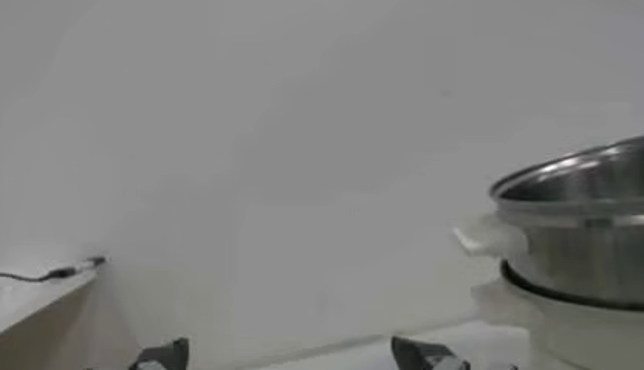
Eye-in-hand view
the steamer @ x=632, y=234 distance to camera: 33.0 cm.
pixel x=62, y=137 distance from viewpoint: 73.8 cm.
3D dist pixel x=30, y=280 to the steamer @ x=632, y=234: 68.9 cm.
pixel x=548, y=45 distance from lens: 71.6 cm.
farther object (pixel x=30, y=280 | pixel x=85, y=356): Pixel x=85, y=356.
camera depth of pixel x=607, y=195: 55.6 cm.
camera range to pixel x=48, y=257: 75.1 cm.
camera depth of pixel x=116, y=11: 72.1 cm.
